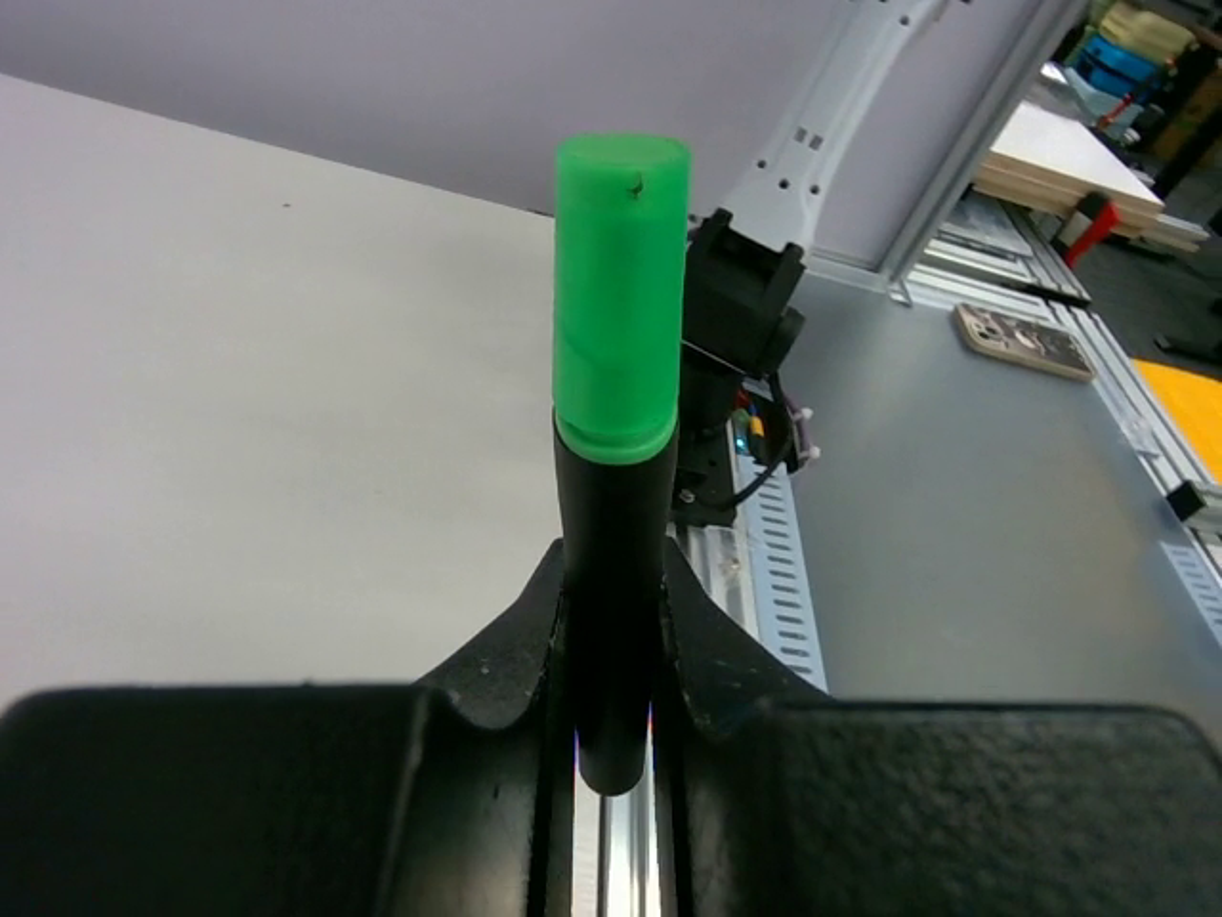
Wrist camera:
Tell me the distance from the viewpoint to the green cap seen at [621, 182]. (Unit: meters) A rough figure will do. About 0.07 meters
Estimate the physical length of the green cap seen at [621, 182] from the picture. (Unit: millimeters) About 38 millimeters
